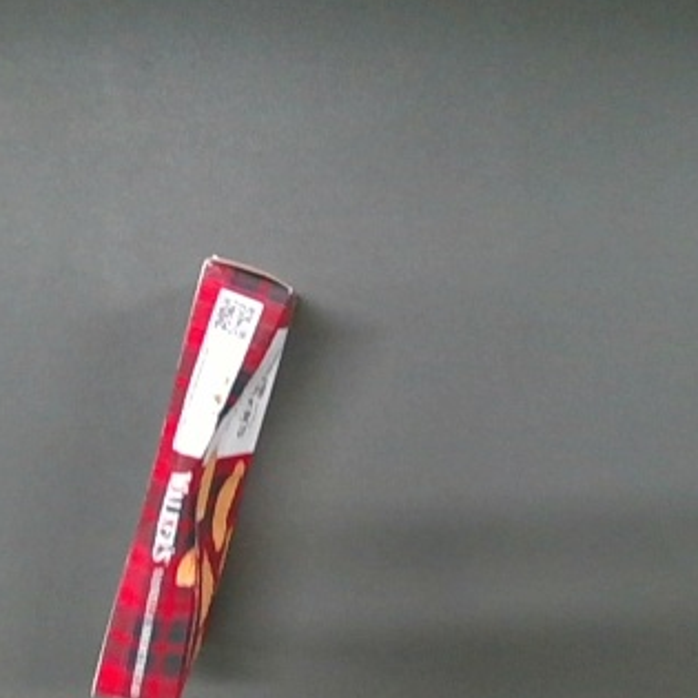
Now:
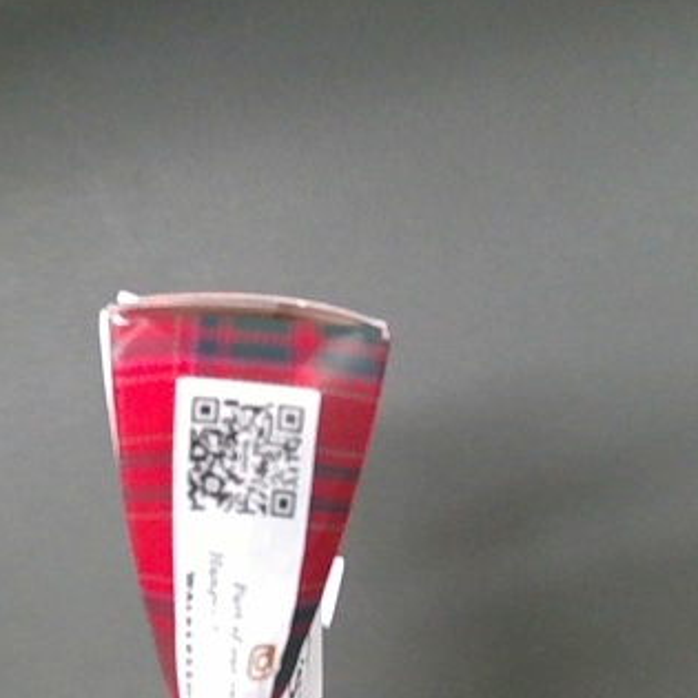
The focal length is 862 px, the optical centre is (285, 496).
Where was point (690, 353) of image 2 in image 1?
[603, 355]
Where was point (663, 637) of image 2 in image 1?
[514, 605]
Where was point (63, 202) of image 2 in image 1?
[70, 62]
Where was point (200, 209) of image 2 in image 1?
[195, 103]
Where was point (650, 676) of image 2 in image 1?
[493, 637]
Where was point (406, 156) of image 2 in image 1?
[395, 105]
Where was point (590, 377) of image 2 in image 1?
[509, 354]
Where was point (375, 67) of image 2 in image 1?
[388, 14]
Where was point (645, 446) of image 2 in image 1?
[542, 429]
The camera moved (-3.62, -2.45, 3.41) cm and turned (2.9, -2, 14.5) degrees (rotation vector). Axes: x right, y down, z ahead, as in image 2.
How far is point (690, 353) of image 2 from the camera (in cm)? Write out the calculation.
Match in image 1: (603, 355)
Lens distortion: small
With the camera's turn undone = (603, 355) rotated by (-2.9, 2, -14.5) degrees = (594, 319)
Parallax in x = 594 - 690 = -96 px
Pixels from centre = 594 - 285 = 309 px
Depth = (focal length * move right - pixels from centre * move ahead) / parallax = (862 * (-3.62) - 309 * 3.41) / (-96) = (-3120.44 - 1053.69) / (-96) = -4174.13 / (-96) = 43.5 cm
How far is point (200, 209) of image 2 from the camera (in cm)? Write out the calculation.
Match in image 1: (195, 103)
Lens distortion: small
With the camera's turn undone = (195, 103) rotated by (-2.9, 2, -14.5) degrees = (139, 186)
Parallax in x = 139 - 200 = -61 px
Pixels from centre = 139 - 285 = -146 px
Depth = (focal length * move right - pixels from centre * move ahead) / parallax = (862 * (-3.62) - (-146) * 3.41) / (-61) = (-3120.44 - (-497.86)) / (-61) = -2622.58 / (-61) = 43.0 cm
